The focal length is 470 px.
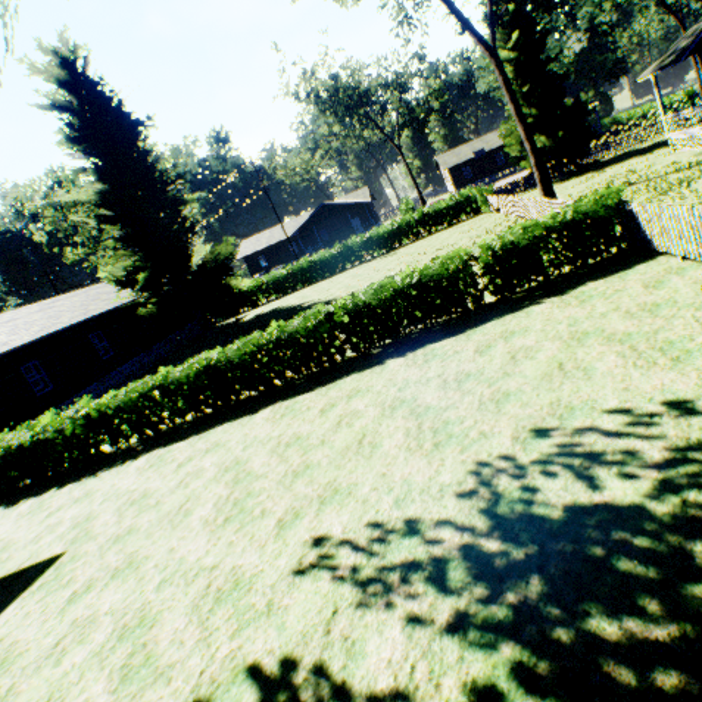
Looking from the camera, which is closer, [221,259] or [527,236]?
[527,236]

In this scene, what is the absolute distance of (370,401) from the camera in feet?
36.0

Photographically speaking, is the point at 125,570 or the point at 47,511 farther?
the point at 47,511

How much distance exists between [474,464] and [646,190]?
701 inches

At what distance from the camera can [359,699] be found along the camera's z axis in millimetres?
4641

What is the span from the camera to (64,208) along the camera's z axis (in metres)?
51.5

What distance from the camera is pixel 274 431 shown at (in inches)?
466

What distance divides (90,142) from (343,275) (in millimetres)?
18017

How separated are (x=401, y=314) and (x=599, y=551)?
9.34m

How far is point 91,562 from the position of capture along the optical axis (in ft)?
32.0

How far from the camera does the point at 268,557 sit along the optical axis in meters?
7.30

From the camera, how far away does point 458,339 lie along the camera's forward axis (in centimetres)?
1212

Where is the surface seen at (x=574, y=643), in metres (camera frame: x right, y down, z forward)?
(1.92, 2.48, 4.12)

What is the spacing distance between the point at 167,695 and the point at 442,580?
3.34 meters

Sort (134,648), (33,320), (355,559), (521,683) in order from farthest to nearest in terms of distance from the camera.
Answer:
(33,320), (134,648), (355,559), (521,683)

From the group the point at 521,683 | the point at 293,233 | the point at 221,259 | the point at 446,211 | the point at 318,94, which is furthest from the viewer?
the point at 293,233

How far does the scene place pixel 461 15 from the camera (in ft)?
71.7

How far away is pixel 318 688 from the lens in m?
4.96

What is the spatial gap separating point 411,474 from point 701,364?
4.66m

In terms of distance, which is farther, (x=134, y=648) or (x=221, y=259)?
(x=221, y=259)

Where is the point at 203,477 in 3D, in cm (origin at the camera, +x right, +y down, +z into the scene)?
(-325, 277, 1117)

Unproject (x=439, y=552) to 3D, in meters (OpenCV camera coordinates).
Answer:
(1.07, 2.37, 5.79)

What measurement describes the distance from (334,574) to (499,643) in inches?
95.2
